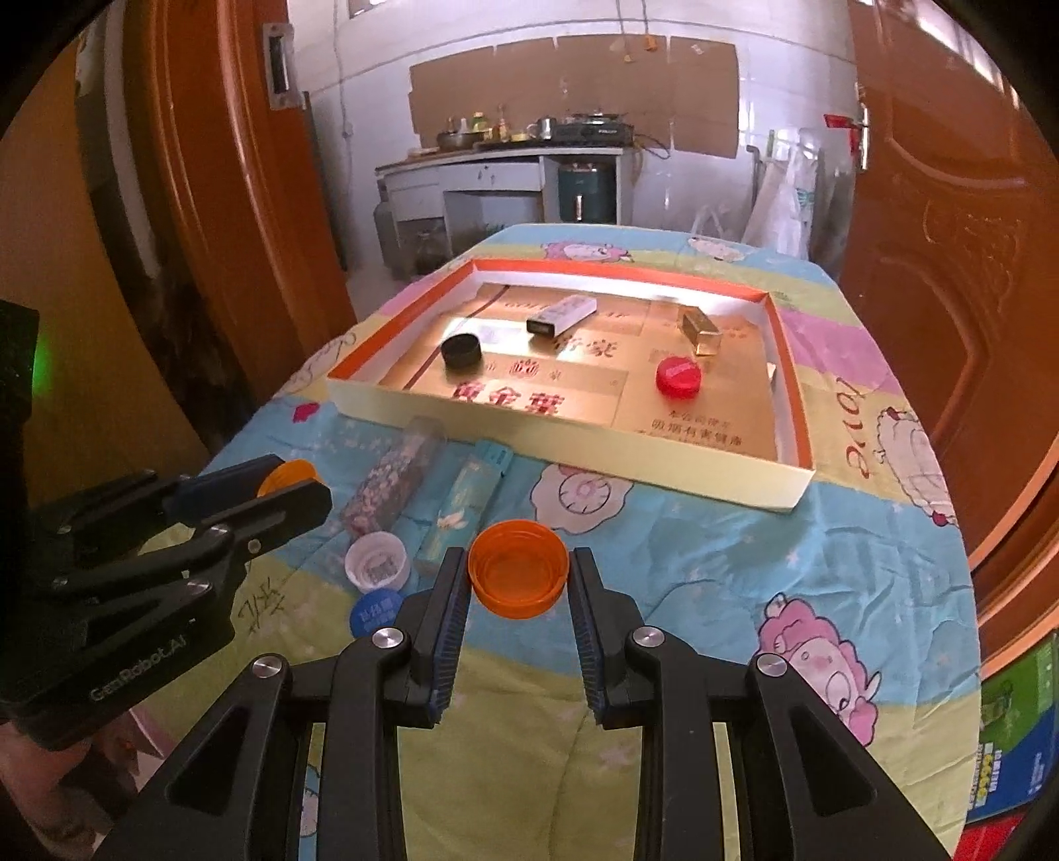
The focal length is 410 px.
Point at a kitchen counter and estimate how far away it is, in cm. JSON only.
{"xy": [504, 169], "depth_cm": 143.5}
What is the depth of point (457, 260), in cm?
50.5
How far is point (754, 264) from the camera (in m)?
0.45
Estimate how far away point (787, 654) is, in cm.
12.9
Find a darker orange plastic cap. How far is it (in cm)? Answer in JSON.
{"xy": [518, 577], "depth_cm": 11.7}
